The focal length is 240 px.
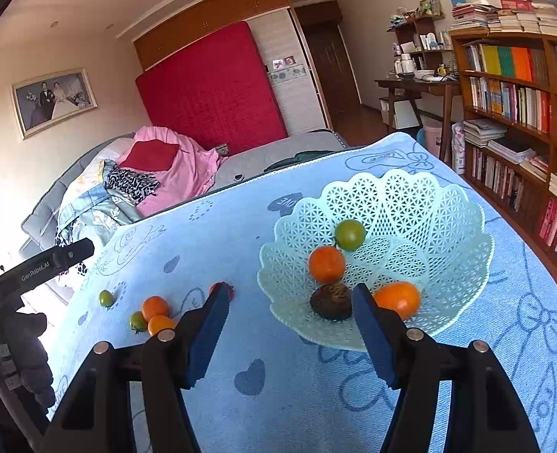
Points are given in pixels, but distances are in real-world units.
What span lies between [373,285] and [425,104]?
2.730 metres

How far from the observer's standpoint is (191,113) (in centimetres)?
282.7

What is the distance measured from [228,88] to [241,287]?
3032 millimetres

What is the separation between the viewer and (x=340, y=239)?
0.251 metres

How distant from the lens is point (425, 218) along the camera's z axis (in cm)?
22.8

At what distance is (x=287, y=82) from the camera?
285.1 centimetres

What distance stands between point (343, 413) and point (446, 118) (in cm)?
178.7

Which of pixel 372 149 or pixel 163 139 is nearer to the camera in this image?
pixel 372 149

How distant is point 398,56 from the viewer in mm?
1809

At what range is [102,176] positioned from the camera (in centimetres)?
122.3

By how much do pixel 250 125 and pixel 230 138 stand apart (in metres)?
0.328

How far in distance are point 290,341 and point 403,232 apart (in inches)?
6.73

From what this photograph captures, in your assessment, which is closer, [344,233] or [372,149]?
[344,233]

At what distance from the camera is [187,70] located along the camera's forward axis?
252.1 cm

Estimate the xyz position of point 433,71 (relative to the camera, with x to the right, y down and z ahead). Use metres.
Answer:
(1.202, -1.229, 1.292)

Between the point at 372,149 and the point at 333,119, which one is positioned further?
the point at 333,119

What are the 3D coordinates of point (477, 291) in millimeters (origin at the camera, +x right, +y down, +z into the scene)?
(129, 42, 112)

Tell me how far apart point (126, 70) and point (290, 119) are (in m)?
2.562

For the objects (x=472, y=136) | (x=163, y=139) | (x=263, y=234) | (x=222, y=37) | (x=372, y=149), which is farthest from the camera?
(x=222, y=37)

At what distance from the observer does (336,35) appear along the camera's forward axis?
392.3cm

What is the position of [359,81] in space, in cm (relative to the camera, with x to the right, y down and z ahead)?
(165.6, -303.2, 410.4)

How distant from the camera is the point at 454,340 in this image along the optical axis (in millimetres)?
138

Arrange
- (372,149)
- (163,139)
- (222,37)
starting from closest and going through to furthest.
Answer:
(372,149) < (163,139) < (222,37)
